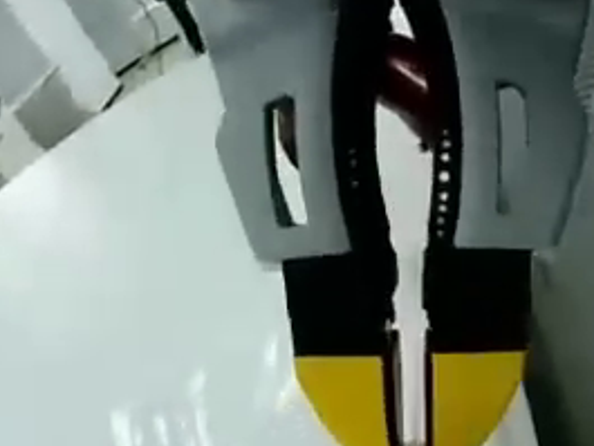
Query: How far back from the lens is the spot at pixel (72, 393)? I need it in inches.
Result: 12.9
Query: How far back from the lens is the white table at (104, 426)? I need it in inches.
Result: 11.2
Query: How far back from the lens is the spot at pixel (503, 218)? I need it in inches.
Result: 3.6
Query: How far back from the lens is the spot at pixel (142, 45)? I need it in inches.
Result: 187.2
